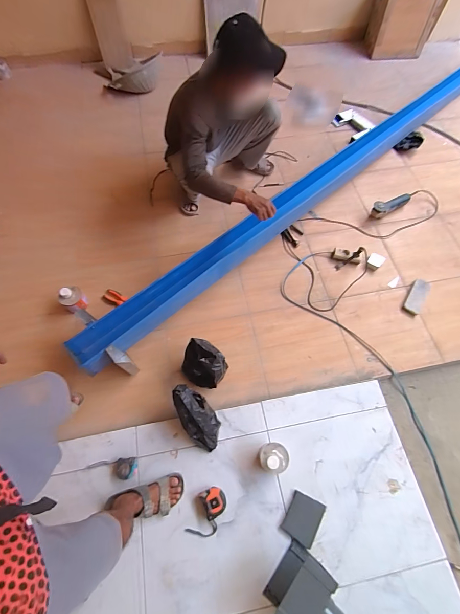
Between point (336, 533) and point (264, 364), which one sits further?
point (264, 364)

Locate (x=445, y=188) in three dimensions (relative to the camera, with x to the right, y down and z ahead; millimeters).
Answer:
(1156, -635, 1606)

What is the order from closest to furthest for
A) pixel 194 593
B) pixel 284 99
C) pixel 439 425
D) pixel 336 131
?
pixel 194 593, pixel 439 425, pixel 336 131, pixel 284 99

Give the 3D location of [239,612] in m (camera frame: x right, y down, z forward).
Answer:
(0.030, 0.926, 0.908)

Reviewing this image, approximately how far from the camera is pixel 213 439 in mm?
1088

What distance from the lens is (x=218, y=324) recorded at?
52.91 inches

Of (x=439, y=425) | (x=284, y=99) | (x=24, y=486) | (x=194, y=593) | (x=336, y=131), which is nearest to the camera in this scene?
(x=24, y=486)

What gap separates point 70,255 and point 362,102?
191.3 centimetres

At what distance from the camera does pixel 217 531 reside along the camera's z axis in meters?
1.007

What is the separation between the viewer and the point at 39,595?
0.406 metres

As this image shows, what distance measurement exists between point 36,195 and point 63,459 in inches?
58.56

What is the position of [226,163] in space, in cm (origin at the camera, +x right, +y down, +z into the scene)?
(-1.8, -79.8, 166.6)

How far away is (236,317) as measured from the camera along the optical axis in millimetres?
1363

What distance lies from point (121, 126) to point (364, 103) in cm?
151.3

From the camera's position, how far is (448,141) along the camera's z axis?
1.773 m

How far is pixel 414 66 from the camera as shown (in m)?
1.963

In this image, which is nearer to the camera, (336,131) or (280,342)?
(280,342)

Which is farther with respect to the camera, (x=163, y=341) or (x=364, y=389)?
(x=163, y=341)

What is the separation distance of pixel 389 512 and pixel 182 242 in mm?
1392

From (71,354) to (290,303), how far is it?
953 mm

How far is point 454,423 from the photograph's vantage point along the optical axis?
1180 millimetres

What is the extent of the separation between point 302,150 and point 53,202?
1.479 m

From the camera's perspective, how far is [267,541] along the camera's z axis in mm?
988
